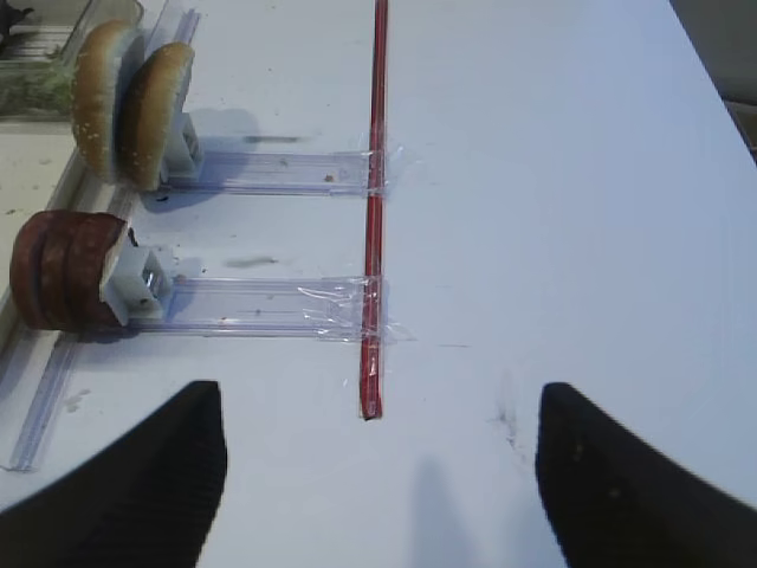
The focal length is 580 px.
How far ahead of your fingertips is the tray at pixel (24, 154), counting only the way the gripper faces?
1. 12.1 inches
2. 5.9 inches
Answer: 1
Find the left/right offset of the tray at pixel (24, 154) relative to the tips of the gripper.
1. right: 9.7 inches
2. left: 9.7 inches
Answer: 2
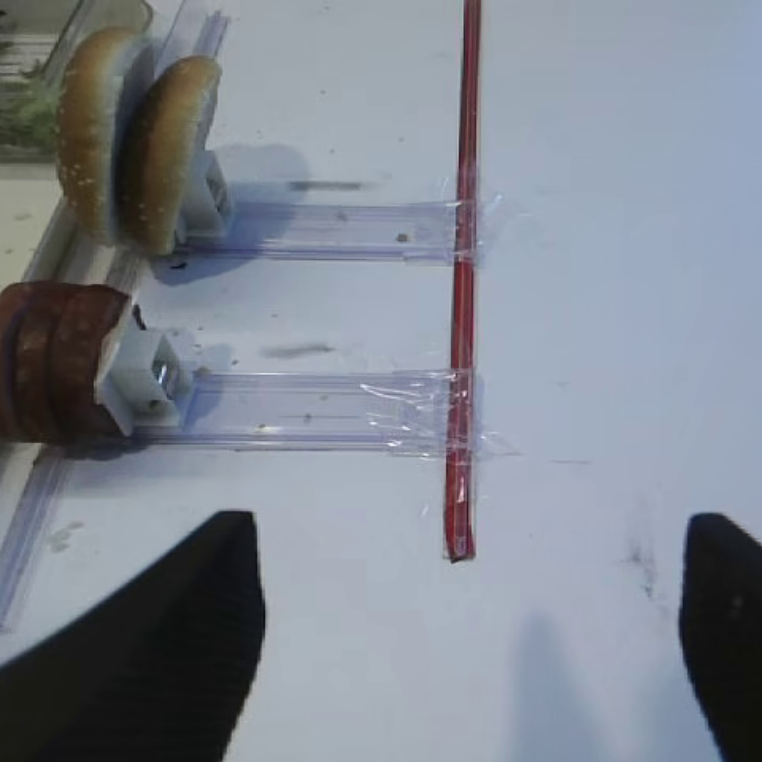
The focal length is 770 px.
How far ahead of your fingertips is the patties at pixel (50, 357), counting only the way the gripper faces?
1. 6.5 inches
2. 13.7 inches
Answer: 1
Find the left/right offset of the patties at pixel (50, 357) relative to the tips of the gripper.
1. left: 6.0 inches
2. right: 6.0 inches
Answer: 1
